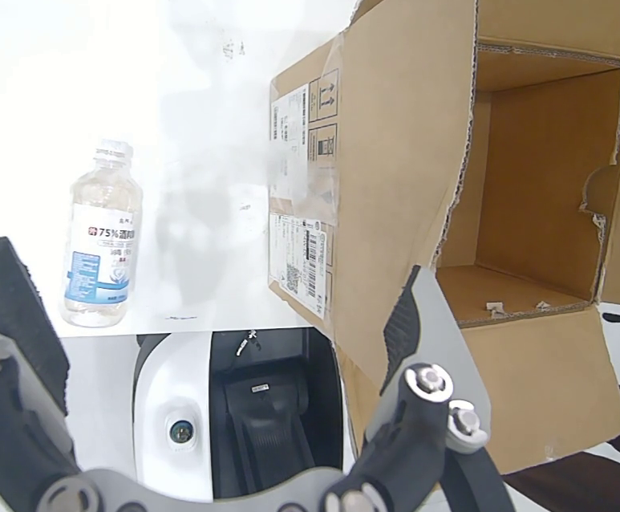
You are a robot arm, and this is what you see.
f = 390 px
The camera sees the spot at 269,77 at a depth of 41.6 cm.
Looking at the spot at 498,38 and the spot at 529,325, the one further back is the spot at 529,325.
As far as I can tell, the spot at 415,147 is 20.1 cm from the camera.
The camera sees the spot at 198,471 at a depth of 75.9 cm.
Looking through the camera, the spot at 285,287 is about 41.4 cm away.
Measured in 3D, the distance from the spot at 285,287 to the spot at 498,38 is 28.0 cm.
Along the camera's viewing axis, the spot at 434,394 is 9.2 cm out.
